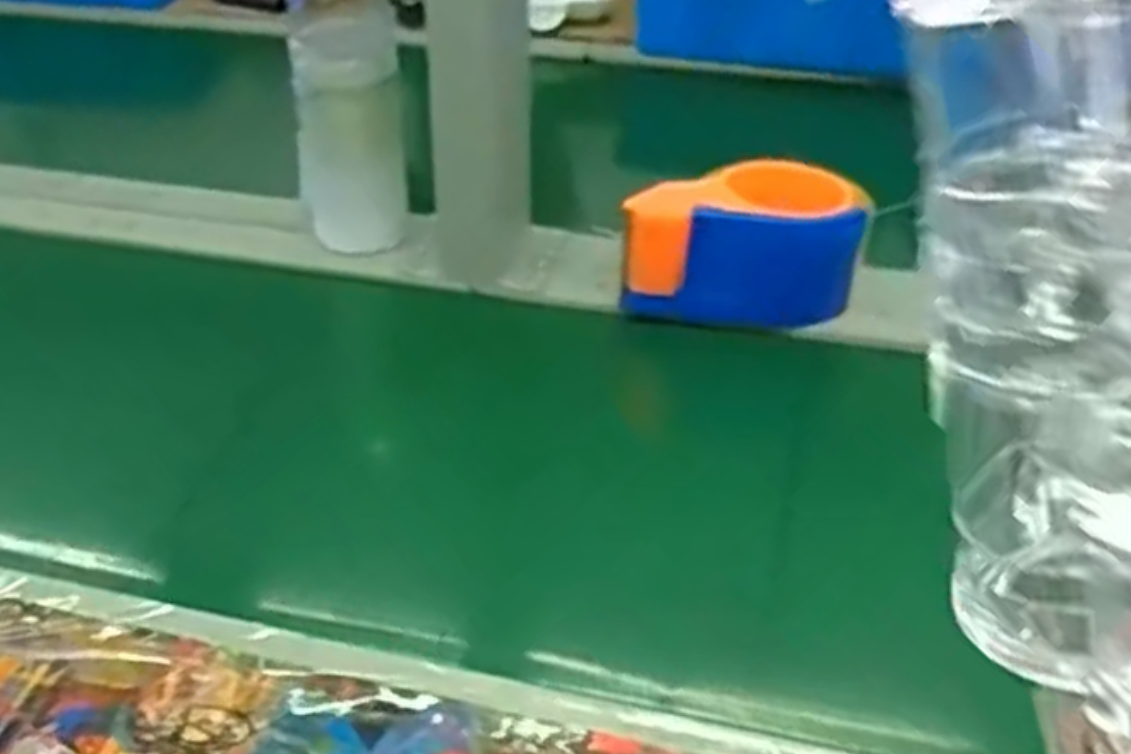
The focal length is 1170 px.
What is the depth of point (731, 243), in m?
0.681
